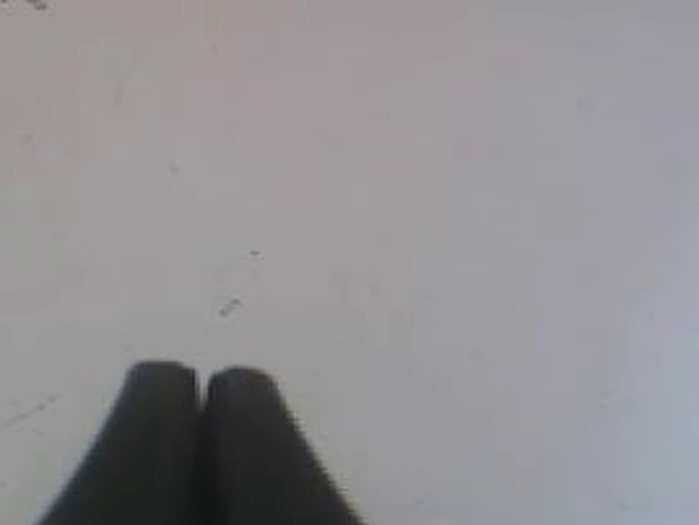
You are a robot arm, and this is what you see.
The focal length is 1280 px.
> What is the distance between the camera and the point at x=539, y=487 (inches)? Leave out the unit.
13.0
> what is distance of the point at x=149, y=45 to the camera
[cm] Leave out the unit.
46.2
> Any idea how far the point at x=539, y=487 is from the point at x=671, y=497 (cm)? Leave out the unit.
3.1
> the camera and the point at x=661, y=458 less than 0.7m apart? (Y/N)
Y
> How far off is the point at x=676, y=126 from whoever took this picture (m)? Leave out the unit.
0.446
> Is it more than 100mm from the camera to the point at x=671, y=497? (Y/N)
Y
